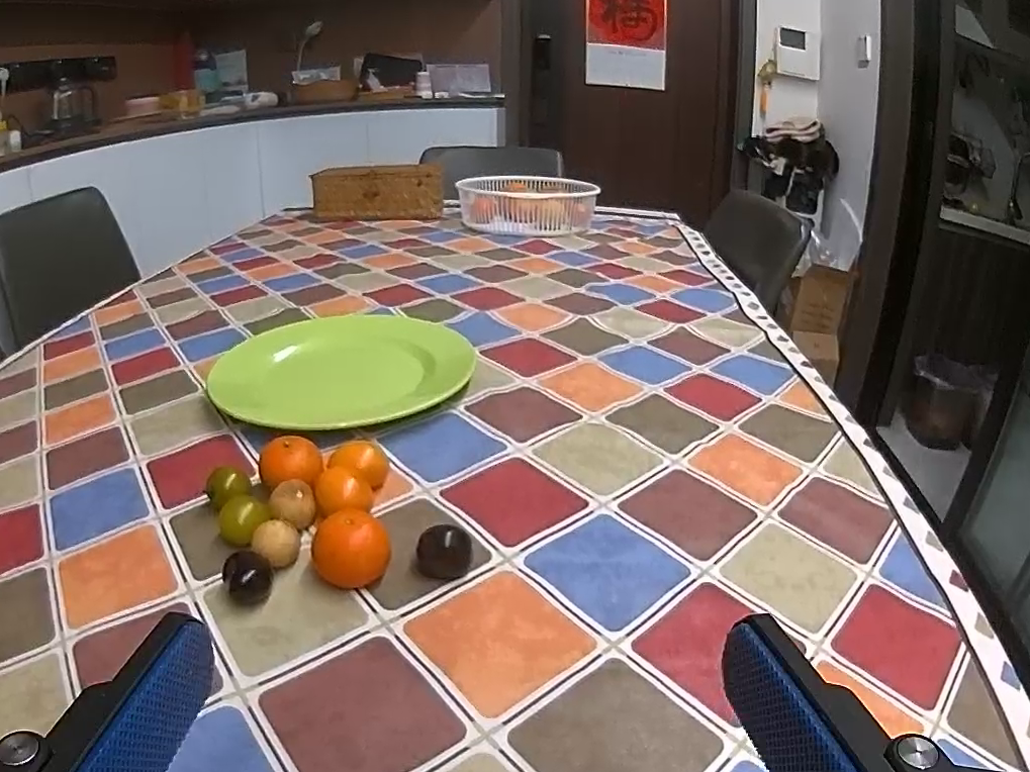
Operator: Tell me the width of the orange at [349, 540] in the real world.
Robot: 0.039 m or so.
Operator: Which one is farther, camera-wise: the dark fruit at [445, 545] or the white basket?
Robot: The white basket is deeper.
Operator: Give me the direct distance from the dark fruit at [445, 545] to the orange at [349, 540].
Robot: About 0.048 m.
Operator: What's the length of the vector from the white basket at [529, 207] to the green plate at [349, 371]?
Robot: 0.592 m
